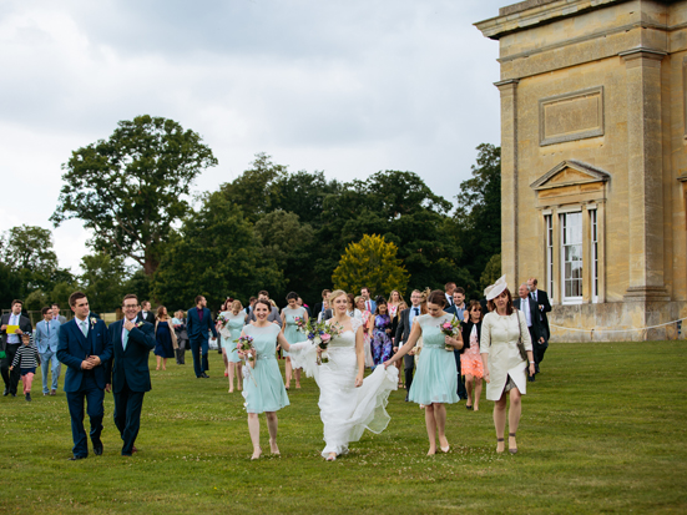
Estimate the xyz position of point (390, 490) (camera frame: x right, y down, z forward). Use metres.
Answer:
(0.48, 2.34, 8.29)

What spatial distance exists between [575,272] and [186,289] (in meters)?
38.6

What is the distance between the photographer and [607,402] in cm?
1496

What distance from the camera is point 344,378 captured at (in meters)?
11.0

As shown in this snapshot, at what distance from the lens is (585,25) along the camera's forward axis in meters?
33.5

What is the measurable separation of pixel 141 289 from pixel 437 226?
27065 millimetres

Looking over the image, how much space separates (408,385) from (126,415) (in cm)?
849

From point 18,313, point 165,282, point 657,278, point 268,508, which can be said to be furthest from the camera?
point 165,282

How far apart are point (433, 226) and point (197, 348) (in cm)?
5212

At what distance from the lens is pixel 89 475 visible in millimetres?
9537

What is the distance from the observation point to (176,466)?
9.95 m

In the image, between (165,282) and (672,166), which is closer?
(672,166)

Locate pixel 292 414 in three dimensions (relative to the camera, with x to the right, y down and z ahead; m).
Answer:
(-0.92, 2.82, 14.78)

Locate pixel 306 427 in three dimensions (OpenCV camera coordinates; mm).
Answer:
(-601, 2720, 13228)

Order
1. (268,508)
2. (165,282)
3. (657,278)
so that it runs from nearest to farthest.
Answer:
(268,508)
(657,278)
(165,282)

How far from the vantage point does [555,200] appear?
1372 inches

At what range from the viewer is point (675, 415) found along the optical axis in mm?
12943

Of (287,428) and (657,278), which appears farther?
(657,278)

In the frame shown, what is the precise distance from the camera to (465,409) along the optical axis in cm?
1519

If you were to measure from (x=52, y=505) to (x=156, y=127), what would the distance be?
6363 cm

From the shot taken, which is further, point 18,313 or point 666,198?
point 666,198

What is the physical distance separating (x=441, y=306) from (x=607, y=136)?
24141mm

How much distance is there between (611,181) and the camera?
107ft
